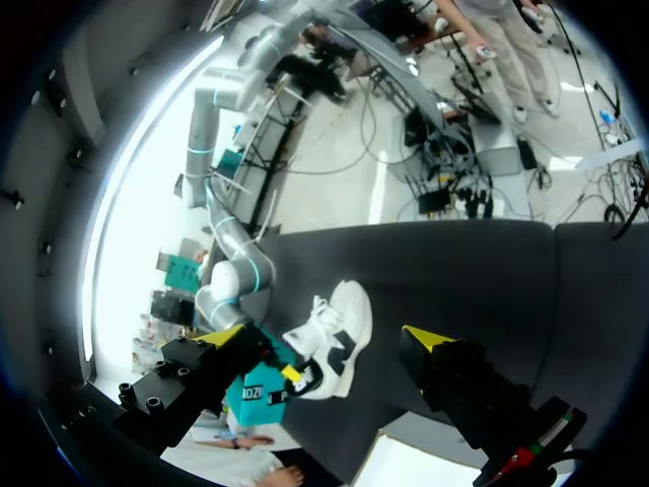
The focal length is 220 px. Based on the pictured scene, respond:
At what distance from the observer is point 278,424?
0.56 m

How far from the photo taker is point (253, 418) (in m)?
0.48

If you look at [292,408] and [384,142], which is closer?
[292,408]

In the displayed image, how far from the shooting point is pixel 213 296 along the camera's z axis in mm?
508

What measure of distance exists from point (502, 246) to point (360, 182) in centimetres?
163.9

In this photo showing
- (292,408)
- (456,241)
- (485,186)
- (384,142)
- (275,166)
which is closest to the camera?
(456,241)

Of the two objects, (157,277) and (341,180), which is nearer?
(341,180)

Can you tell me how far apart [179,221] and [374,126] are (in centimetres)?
281.9

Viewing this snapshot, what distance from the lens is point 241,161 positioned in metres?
2.74

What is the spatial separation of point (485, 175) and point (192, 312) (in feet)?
10.35

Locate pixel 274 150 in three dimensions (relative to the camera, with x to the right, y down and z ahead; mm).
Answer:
(-920, -1778, 3528)

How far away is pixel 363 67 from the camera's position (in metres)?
0.91

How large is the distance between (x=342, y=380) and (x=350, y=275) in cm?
26.0

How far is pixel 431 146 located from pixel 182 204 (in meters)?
3.10

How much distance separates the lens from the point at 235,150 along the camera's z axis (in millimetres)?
2844

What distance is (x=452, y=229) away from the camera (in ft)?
1.19

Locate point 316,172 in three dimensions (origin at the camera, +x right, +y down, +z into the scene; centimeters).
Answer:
(-9.6, -89.4, 242.5)

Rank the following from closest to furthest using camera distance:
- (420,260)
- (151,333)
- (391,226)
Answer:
1. (420,260)
2. (391,226)
3. (151,333)

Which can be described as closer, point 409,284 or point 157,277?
point 409,284

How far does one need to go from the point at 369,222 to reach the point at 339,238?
1.02 m

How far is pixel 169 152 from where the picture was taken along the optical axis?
235.6 centimetres

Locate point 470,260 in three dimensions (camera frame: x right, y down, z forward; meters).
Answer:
(0.261, 0.021, 0.321)

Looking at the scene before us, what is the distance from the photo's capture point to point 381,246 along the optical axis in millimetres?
488
